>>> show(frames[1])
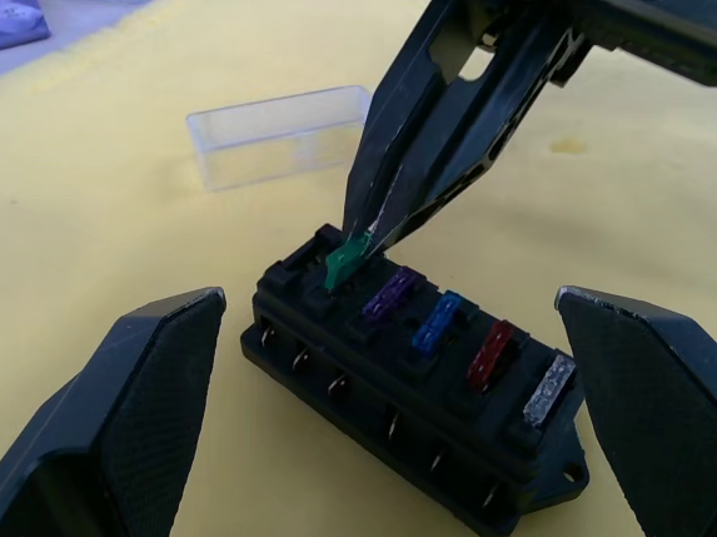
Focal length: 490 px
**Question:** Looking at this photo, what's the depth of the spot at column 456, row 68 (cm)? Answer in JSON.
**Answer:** {"estimate_cm": 13.9}

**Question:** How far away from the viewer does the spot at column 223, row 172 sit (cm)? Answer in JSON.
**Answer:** {"estimate_cm": 22.6}

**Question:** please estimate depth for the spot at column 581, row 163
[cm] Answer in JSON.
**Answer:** {"estimate_cm": 24.3}

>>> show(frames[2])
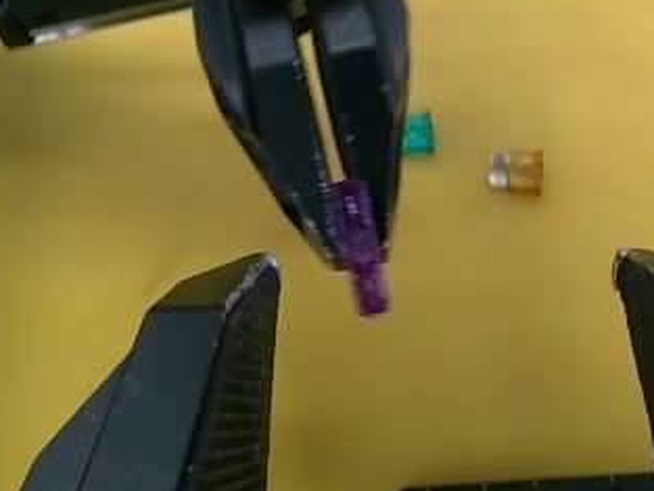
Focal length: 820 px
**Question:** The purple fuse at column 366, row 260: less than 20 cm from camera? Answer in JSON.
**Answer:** {"estimate": true}

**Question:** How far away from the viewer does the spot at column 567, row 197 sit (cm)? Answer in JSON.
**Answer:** {"estimate_cm": 27.8}

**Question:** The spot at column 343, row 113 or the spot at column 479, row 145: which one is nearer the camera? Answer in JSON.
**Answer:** {"estimate": "spot at column 343, row 113"}

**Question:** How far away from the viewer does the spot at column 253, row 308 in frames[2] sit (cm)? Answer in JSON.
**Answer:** {"estimate_cm": 10.0}

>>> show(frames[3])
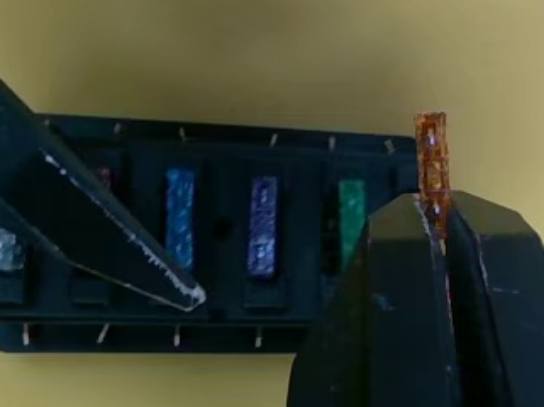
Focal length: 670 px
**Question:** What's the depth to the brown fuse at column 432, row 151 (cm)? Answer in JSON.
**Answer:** {"estimate_cm": 9.9}

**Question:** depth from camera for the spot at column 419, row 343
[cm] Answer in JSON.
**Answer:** {"estimate_cm": 6.3}

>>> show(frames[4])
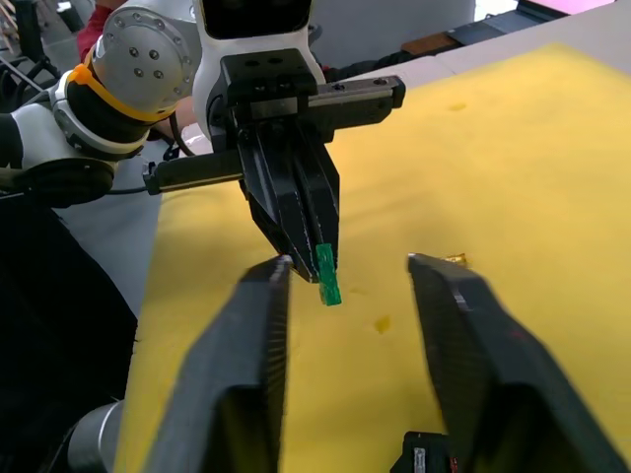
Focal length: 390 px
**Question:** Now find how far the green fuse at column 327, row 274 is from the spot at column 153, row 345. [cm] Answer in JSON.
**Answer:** {"estimate_cm": 22.0}

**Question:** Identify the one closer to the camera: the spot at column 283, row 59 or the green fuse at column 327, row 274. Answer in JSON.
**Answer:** {"estimate": "green fuse at column 327, row 274"}

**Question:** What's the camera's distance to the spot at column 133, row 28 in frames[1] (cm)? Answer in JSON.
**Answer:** {"estimate_cm": 37.4}

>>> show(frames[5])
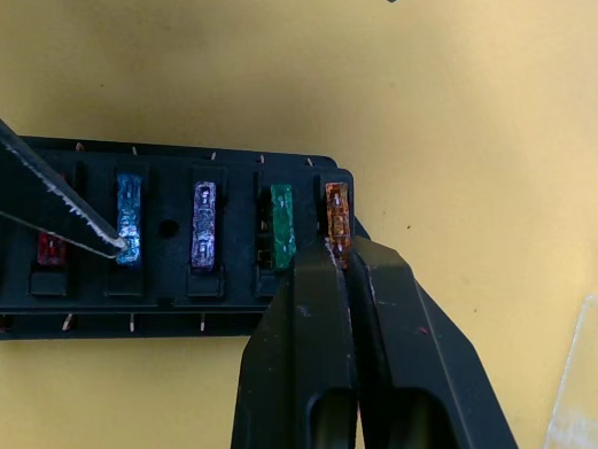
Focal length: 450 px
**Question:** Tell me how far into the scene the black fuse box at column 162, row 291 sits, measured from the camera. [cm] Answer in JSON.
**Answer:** {"estimate_cm": 10.5}

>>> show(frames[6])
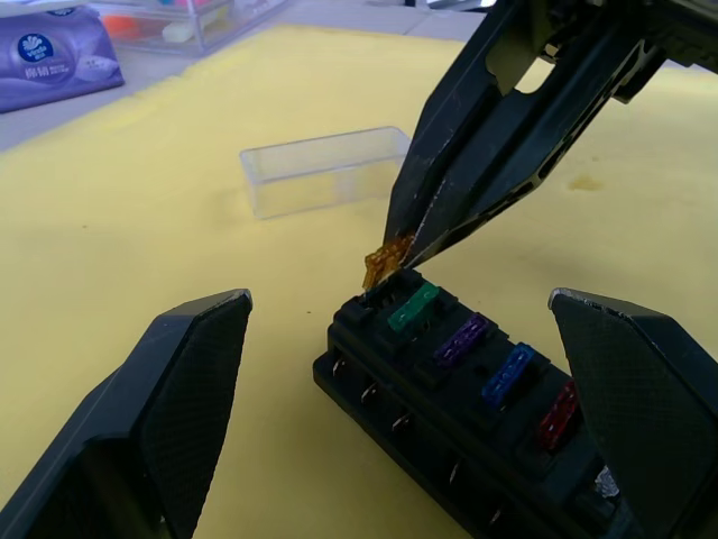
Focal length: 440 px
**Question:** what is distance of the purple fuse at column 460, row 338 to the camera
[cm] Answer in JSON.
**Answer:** {"estimate_cm": 12.2}

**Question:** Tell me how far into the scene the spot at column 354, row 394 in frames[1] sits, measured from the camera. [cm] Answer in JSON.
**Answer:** {"estimate_cm": 14.2}

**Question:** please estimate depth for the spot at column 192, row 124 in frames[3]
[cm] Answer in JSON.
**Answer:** {"estimate_cm": 16.5}

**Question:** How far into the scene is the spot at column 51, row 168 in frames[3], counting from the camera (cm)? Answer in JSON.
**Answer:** {"estimate_cm": 9.5}

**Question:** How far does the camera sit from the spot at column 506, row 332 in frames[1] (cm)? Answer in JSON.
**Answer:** {"estimate_cm": 12.8}

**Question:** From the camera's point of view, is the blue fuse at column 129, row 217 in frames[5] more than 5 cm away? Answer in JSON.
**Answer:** {"estimate": true}

